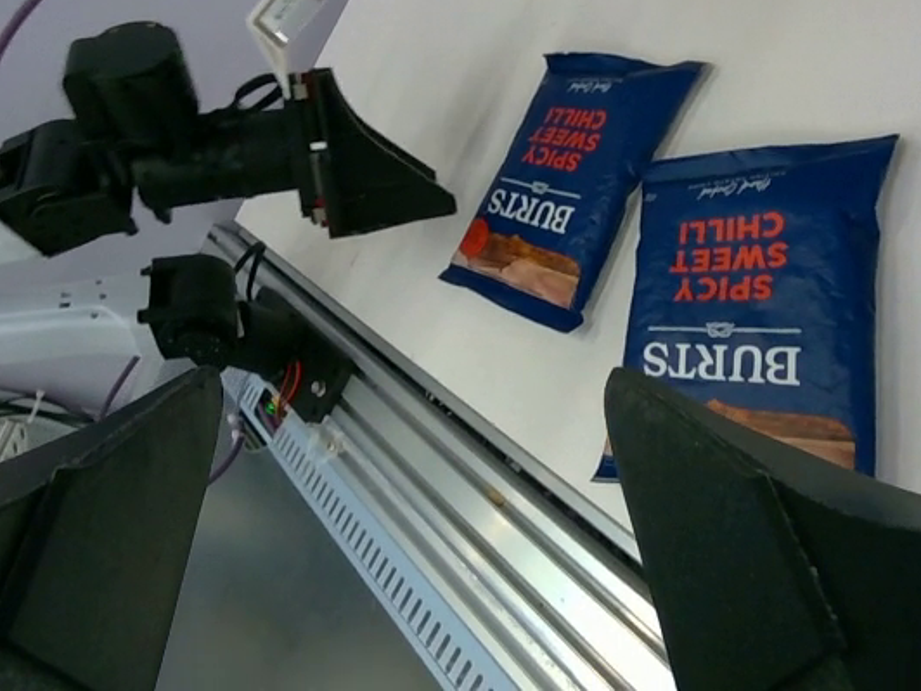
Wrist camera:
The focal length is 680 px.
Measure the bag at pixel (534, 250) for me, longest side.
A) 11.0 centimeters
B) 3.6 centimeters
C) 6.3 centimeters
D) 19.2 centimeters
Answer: D
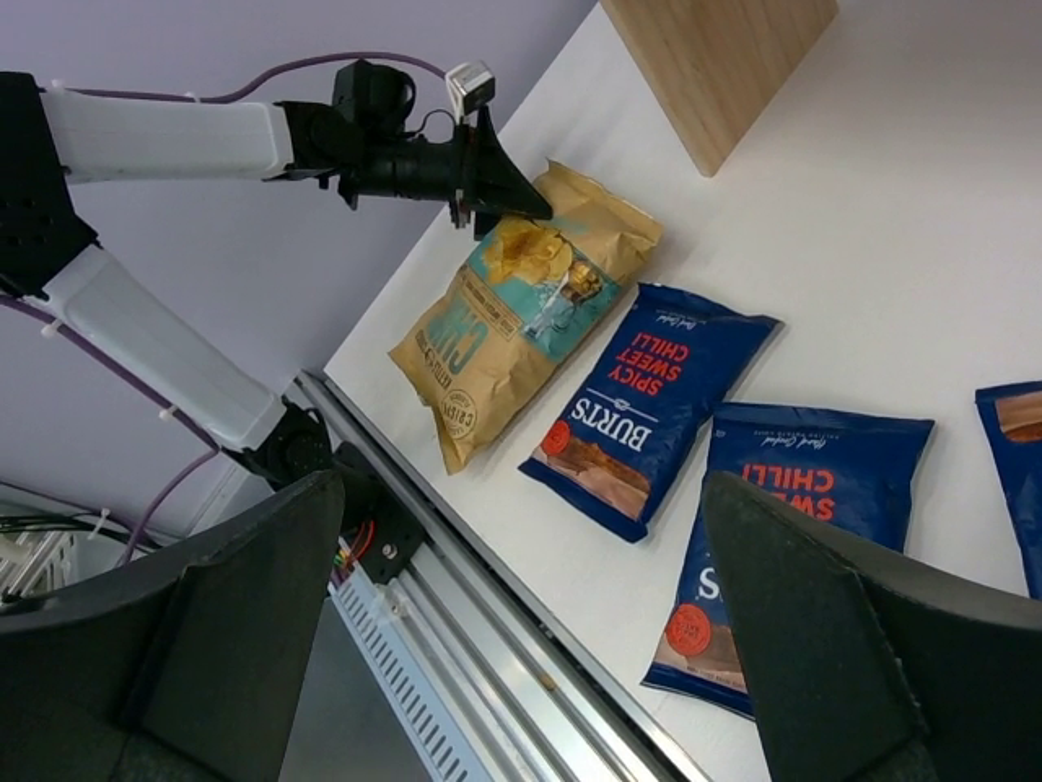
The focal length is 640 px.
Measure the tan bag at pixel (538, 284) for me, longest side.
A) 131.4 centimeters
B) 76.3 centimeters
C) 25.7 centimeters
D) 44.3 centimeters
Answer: C
